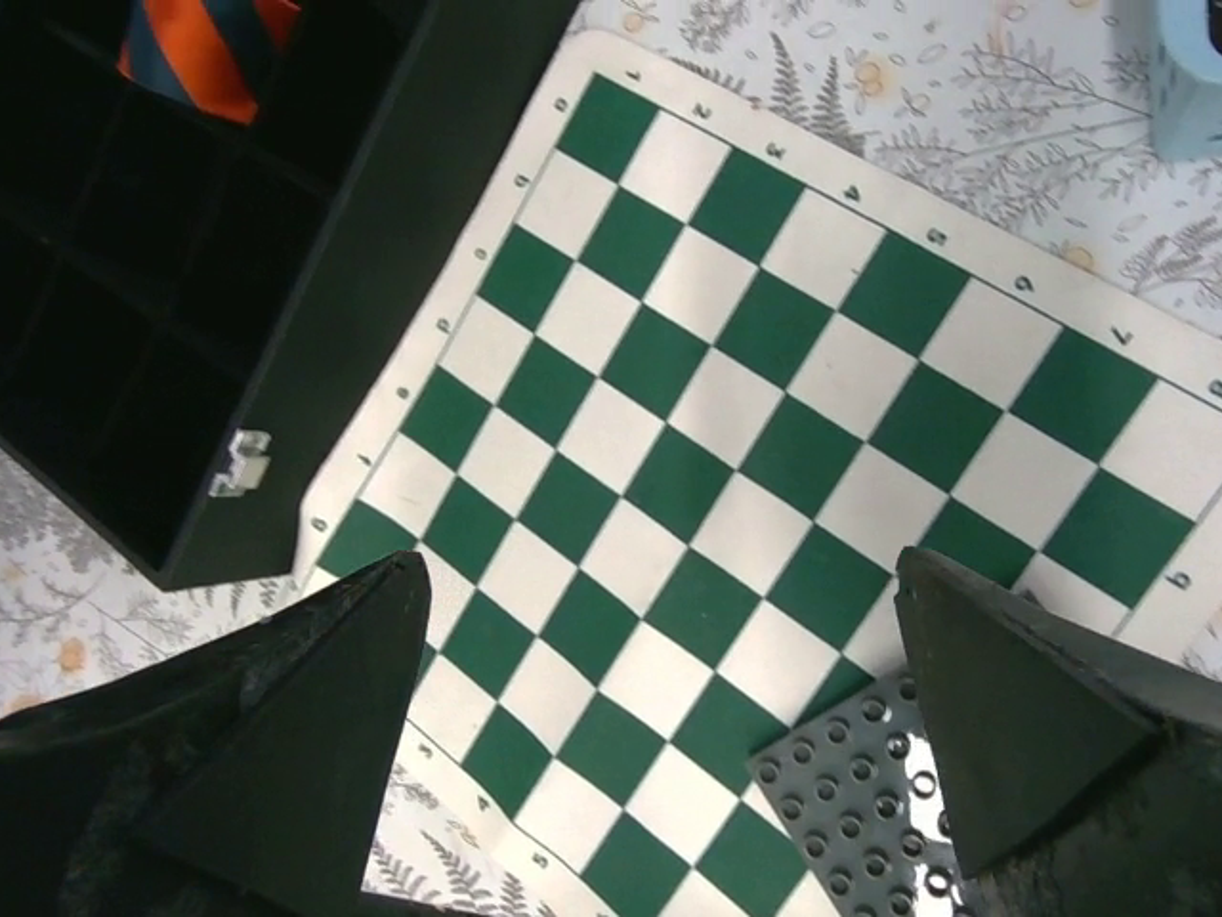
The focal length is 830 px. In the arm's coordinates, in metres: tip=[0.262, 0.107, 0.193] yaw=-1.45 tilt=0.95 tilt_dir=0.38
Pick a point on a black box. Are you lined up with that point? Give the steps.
Black box: at (165, 266)
Going straight down, the gripper lands at: (826, 529)
Error right in the picture: about -0.298 m
Error up in the picture: about 0.121 m
Picture right, in the arm's axes = (cos(yaw), sin(yaw)) = (cos(-1.45), sin(-1.45)) = (0.121, -0.993)
Picture up, in the arm's axes = (-sin(yaw), cos(yaw)) = (0.993, 0.121)
Move = error right * picture right + error up * picture up = -0.298 * (0.121, -0.993) + 0.121 * (0.993, 0.121) = (0.084, 0.311) m
Goal = tip + move = (0.262, 0.107) + (0.084, 0.311) = (0.346, 0.418) m
Length of the move = sqrt(0.084^2 + 0.311^2) = 0.322 m
Lined up (within 0.02 m)? 0.322 >= 0.02, so no
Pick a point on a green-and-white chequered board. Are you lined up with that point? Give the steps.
Green-and-white chequered board: at (749, 377)
Going straight down, the gripper lands at: (826, 529)
Error right in the picture: about -0.030 m
Error up in the picture: about 0.061 m
Picture right, in the arm's axes = (cos(yaw), sin(yaw)) = (cos(-1.45), sin(-1.45)) = (0.121, -0.993)
Picture up, in the arm's axes = (-sin(yaw), cos(yaw)) = (0.993, 0.121)
Move = error right * picture right + error up * picture up = -0.030 * (0.121, -0.993) + 0.061 * (0.993, 0.121) = (0.057, 0.037) m
Goal = tip + move = (0.262, 0.107) + (0.057, 0.037) = (0.319, 0.144) m
Length of the move = sqrt(0.057^2 + 0.037^2) = 0.068 m
Lined up (within 0.02 m)? 0.068 >= 0.02, so no
